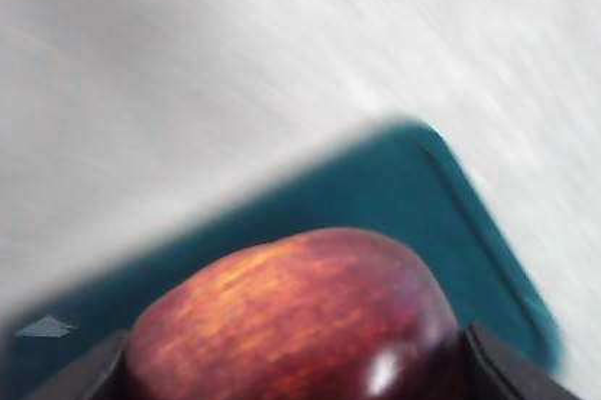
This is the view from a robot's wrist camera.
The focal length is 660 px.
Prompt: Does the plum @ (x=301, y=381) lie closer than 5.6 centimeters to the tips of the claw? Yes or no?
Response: Yes

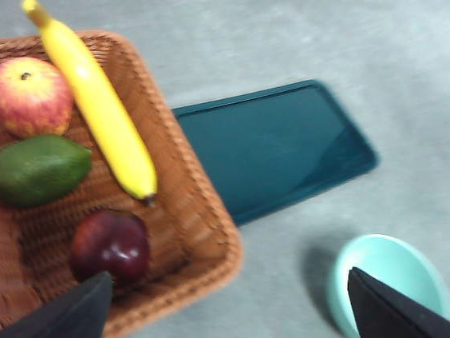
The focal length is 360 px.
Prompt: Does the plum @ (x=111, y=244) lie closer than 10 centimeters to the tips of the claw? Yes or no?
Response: No

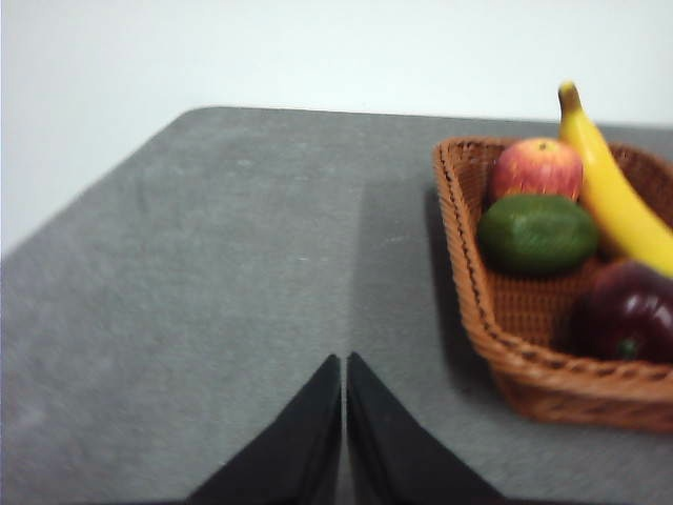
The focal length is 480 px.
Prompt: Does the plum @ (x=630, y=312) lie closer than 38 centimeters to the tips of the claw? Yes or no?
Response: Yes

